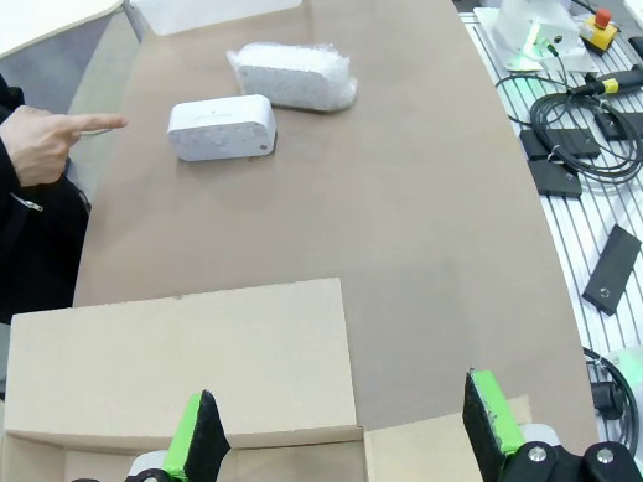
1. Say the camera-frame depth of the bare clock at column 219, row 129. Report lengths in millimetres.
Maybe 540 mm.
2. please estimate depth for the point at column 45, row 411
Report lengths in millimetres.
The camera is 335 mm from the point at column 45, row 411.
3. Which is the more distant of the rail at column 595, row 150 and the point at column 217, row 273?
the rail at column 595, row 150
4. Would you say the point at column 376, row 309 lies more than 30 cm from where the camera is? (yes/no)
yes
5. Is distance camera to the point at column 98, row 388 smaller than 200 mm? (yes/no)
no
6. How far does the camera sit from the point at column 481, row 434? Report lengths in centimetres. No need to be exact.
It's 11 cm away.
